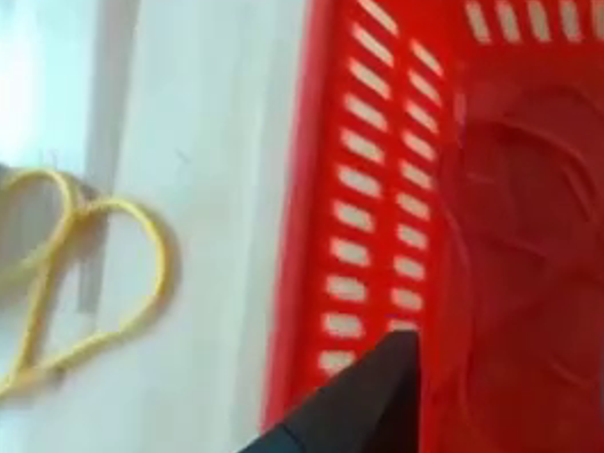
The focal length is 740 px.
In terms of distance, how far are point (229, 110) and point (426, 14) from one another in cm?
6.8

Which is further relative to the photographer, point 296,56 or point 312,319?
point 296,56

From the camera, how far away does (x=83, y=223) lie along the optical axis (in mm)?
223

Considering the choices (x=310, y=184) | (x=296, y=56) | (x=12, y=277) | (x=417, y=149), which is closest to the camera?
(x=310, y=184)

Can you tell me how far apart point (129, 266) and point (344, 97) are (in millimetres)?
97

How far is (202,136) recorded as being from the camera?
21.2 centimetres

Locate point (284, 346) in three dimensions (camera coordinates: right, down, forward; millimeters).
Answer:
(-2, 20, 129)

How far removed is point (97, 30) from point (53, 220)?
57 millimetres

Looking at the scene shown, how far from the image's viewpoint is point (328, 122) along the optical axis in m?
0.14

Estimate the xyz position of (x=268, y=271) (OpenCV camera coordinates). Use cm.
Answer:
(-0.8, 1.2, 19.7)

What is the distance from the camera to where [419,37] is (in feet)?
0.54

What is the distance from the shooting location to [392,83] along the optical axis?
15.6 cm

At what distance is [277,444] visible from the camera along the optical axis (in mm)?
70

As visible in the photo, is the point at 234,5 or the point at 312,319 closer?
the point at 312,319

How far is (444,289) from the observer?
0.17m

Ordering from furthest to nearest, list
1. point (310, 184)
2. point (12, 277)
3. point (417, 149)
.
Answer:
1. point (12, 277)
2. point (417, 149)
3. point (310, 184)

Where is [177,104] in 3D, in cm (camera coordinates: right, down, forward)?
(-3.3, -3.4, 21.7)

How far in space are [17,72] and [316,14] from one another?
0.14 meters

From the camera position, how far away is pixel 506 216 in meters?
0.17

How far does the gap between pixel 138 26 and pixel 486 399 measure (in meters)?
0.14

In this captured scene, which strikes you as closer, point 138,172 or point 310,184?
point 310,184

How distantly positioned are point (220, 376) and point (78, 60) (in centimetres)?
10.4

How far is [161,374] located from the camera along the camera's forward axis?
205 millimetres
